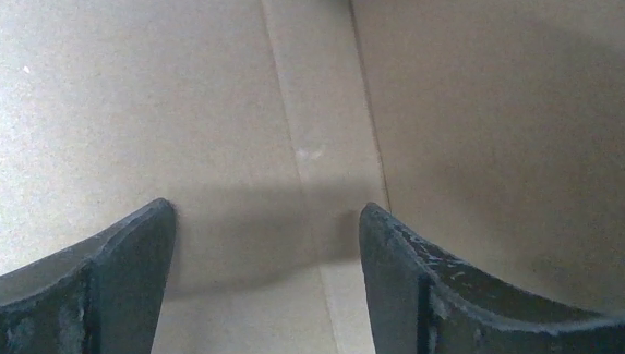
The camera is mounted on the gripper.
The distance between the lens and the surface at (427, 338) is 82 millimeters.
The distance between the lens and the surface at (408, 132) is 144 millimeters.
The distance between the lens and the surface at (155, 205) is 134 millimeters.
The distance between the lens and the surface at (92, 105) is 138 millimeters.
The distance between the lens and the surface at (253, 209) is 160 millimeters.
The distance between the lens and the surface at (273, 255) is 165 millimeters.
